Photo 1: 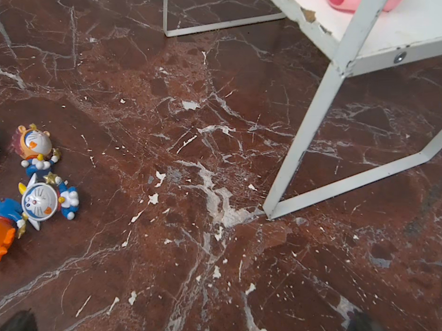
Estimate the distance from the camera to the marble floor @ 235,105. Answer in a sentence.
That's 14.9 inches.
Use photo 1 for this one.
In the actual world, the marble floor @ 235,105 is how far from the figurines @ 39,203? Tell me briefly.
About 9.1 inches, straight-line.
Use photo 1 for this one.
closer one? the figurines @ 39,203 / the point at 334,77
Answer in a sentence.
That's the point at 334,77.
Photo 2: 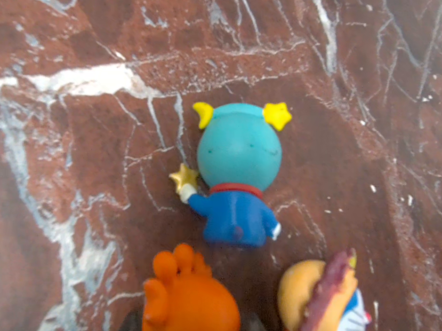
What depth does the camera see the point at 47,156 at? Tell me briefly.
Approximately 3.8 inches.
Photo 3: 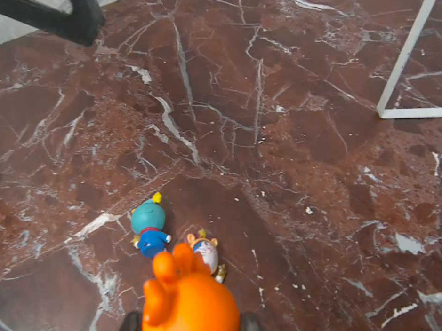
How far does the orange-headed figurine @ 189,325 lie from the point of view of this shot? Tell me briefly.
Somewhere near 3.3 inches.
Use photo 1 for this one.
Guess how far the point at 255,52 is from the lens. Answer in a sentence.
It's roughly 17.6 inches from the lens.
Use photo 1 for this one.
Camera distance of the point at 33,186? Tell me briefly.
Roughly 9.7 inches.
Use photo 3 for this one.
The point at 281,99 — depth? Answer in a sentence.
The point at 281,99 sits about 15.1 inches away.
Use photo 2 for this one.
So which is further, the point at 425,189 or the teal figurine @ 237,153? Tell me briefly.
The point at 425,189, I'd say.
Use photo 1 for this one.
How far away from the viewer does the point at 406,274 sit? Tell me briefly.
Maybe 11.5 inches.
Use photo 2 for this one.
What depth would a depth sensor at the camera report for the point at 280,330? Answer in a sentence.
The point at 280,330 sits about 5.0 inches away.
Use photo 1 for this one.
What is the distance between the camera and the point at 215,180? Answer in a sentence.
It's 12.4 inches away.
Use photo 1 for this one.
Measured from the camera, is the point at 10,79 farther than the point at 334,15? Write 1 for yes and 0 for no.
1
